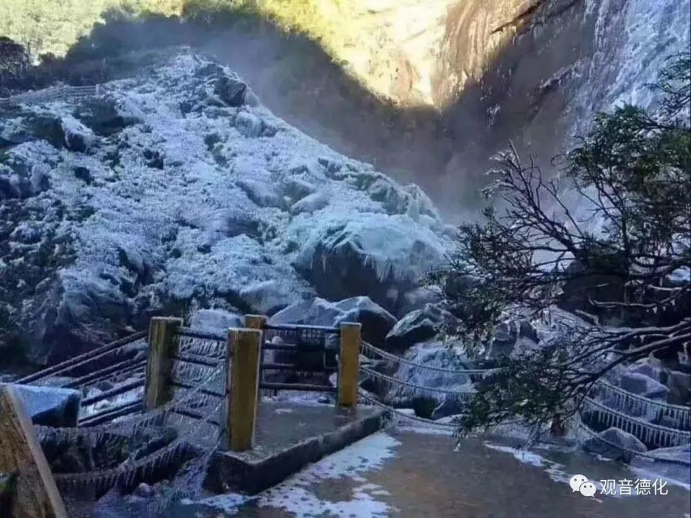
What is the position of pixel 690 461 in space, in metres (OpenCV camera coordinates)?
(0.69, 0.40, 1.32)

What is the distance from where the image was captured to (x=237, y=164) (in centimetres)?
443

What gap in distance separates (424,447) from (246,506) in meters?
1.10

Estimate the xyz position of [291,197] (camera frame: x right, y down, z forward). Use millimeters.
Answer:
(-355, -406, 4383)

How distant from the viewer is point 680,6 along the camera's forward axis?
264 cm

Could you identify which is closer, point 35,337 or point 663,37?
point 663,37

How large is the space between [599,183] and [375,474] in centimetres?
160

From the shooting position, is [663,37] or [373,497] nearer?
[373,497]

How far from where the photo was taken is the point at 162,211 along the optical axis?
4.18m

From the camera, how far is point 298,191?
440 centimetres

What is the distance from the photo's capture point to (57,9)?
411cm

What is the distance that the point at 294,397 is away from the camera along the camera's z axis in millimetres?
3887

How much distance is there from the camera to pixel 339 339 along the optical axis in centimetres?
361

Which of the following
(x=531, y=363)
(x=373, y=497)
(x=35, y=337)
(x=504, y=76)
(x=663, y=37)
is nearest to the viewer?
(x=531, y=363)

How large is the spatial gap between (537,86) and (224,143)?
6.81 ft

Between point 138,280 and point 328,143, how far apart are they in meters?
1.57

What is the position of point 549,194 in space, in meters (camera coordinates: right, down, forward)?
(0.84, -0.26, 2.72)

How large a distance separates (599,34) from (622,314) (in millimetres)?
2439

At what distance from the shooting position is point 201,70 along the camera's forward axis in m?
4.53

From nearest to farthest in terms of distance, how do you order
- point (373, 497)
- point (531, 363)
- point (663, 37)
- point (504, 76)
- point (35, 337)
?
point (531, 363) < point (373, 497) < point (663, 37) < point (35, 337) < point (504, 76)

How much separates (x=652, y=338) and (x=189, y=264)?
3.04m

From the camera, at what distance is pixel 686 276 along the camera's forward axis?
54.0 inches
